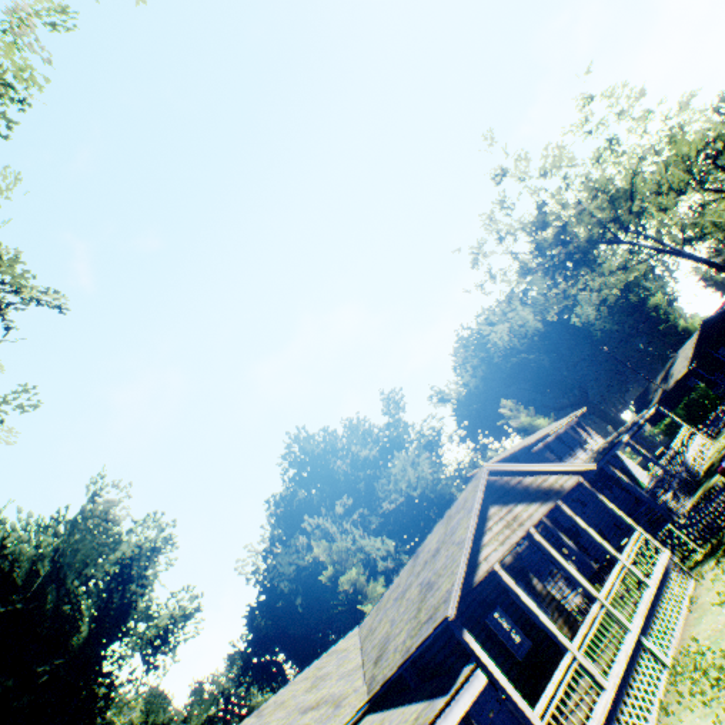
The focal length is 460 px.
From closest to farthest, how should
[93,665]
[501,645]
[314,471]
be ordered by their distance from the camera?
[501,645] < [93,665] < [314,471]

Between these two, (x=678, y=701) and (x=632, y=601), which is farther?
(x=632, y=601)

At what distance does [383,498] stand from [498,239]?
30020mm

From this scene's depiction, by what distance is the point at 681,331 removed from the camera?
77.7m

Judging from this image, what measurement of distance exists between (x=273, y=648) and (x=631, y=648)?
4343cm

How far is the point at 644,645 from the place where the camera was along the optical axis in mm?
13590

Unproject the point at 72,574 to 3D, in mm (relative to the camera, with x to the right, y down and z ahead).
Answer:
(-20518, 14791, 32233)

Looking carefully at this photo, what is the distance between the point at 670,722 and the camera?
1126 cm

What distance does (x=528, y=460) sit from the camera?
3450cm

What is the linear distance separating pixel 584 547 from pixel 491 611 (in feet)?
40.9

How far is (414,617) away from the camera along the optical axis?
13143mm

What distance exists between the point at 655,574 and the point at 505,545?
5862 mm

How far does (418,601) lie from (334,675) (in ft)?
17.2

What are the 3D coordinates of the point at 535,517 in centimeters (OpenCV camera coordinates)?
(568, 504, 1592)

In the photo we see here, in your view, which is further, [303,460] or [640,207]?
[303,460]

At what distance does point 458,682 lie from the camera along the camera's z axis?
1026 centimetres

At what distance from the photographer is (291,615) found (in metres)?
45.7

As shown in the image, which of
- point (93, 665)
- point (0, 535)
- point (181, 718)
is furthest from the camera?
point (181, 718)

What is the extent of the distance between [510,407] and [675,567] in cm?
5369

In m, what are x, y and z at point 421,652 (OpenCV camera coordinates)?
(1.74, 8.76, 14.77)

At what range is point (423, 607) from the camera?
42.3ft

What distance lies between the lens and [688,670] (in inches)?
487

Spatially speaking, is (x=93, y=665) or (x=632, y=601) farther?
(x=93, y=665)
